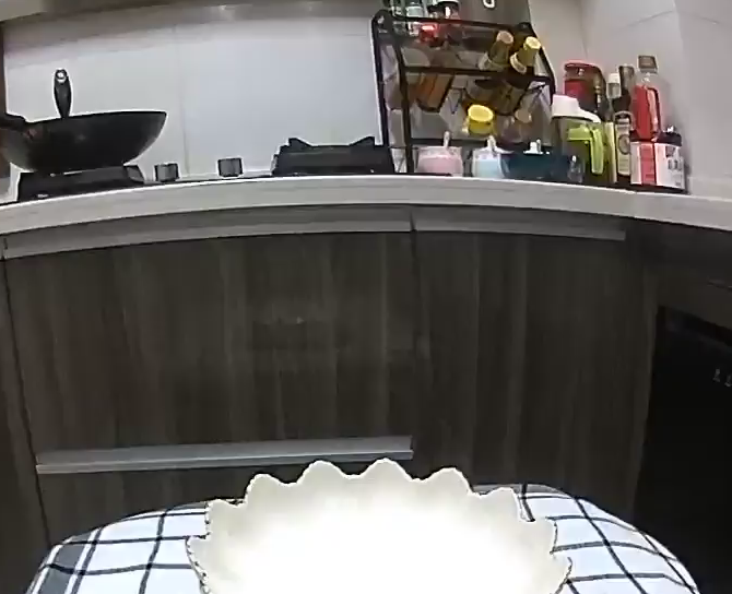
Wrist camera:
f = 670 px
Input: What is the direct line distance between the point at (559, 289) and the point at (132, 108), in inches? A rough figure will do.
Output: 38 in
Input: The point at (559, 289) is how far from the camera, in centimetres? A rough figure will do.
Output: 102 cm
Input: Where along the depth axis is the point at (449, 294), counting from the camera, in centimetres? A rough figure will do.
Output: 99 cm
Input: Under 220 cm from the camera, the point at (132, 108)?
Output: Yes
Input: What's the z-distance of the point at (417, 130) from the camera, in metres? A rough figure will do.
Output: 1.38 m
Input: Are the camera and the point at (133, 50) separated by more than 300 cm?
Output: No
